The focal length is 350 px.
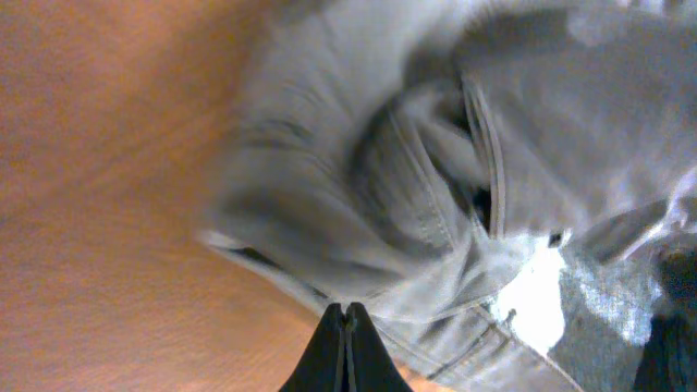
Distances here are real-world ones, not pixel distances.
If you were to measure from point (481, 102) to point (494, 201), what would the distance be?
41mm

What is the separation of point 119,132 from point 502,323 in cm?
20.4

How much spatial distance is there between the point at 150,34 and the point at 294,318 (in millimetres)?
142

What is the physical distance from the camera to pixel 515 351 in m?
0.188

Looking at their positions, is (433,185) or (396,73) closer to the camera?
(433,185)

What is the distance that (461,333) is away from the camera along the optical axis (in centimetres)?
18.0

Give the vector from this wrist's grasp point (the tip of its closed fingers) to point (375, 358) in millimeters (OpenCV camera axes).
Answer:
(6, -4, -31)

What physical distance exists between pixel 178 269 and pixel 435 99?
0.134 metres

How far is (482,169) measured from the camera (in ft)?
0.481

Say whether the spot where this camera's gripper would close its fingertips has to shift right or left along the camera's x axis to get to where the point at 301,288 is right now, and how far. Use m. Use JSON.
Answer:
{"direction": "left", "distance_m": 0.021}

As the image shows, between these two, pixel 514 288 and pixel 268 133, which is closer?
pixel 268 133

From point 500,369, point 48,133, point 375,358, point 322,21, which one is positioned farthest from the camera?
point 500,369

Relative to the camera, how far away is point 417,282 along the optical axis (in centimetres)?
16.0

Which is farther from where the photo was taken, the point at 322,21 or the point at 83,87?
the point at 322,21

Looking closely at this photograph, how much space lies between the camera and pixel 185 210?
15.4 cm

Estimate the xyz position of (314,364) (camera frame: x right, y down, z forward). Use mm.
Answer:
(-6, 30, 63)

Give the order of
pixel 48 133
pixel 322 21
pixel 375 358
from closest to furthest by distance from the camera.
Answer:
1. pixel 375 358
2. pixel 48 133
3. pixel 322 21

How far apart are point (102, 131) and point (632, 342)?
340mm

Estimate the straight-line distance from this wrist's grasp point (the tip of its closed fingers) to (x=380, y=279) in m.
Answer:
0.060

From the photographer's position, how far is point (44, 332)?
0.136 metres

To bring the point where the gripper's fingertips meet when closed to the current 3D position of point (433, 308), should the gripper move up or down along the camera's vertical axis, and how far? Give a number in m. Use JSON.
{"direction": "down", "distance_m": 0.020}

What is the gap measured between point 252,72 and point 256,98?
0.012 m

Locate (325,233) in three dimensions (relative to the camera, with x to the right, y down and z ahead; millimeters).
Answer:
(-11, 16, 154)

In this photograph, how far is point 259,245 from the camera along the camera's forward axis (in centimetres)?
15.4

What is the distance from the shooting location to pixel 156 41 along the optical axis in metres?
0.150

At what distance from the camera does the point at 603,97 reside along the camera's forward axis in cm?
14.7

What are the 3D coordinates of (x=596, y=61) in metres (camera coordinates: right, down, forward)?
(0.107, -0.059, 0.151)
